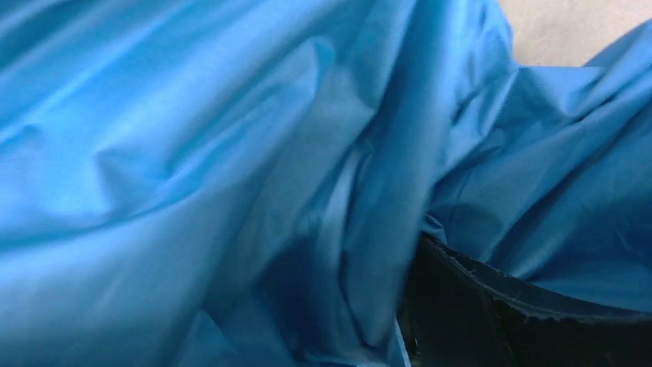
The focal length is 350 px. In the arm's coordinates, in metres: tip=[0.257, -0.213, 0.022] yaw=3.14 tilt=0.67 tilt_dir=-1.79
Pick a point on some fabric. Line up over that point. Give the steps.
Fabric: at (221, 121)
Where the gripper would land: (291, 230)
Error right in the image ≈ -0.026 m
Error up in the image ≈ 0.045 m
Image right, in the arm's axes = (cos(yaw), sin(yaw)) = (cos(3.14), sin(3.14)) = (-1.000, 0.002)
Image up, in the arm's axes = (-sin(yaw), cos(yaw)) = (-0.002, -1.000)
Move = error right × image right + error up × image up = -0.026 × (-1.000, 0.002) + 0.045 × (-0.002, -1.000) = (0.026, -0.045) m
Goal = tip + move = (0.257, -0.213) + (0.026, -0.045) = (0.283, -0.258) m
Length of the move = √(0.026² + (-0.045)²) = 0.052 m
Lined up already (within 0.02 m)? 0.052 ≥ 0.02, so no
